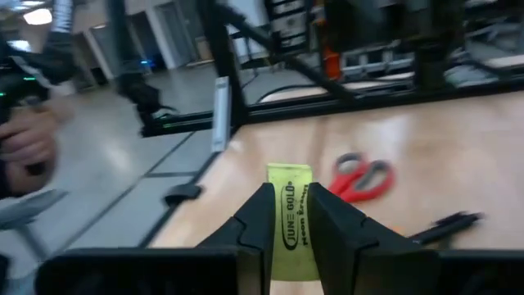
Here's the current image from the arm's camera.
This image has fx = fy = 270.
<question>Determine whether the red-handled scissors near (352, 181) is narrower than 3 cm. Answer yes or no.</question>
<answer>No</answer>
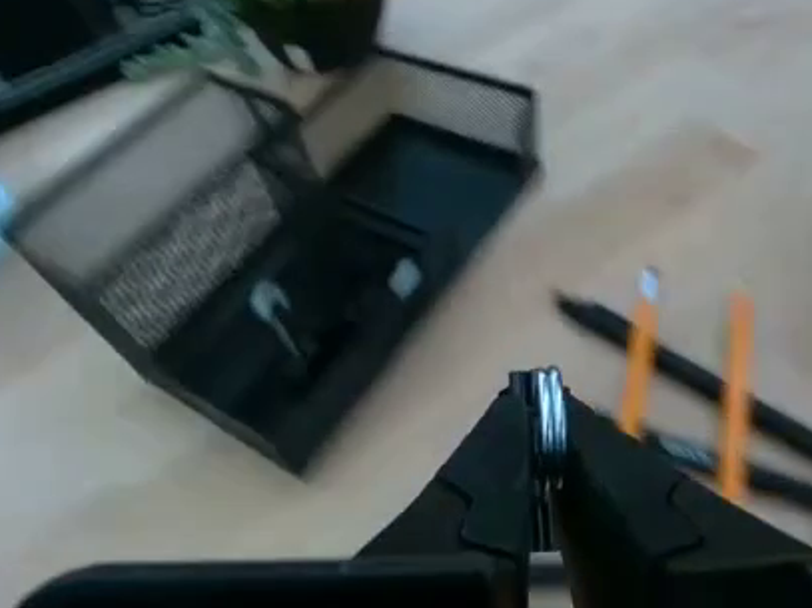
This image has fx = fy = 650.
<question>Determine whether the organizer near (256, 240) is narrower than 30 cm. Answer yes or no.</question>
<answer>Yes</answer>
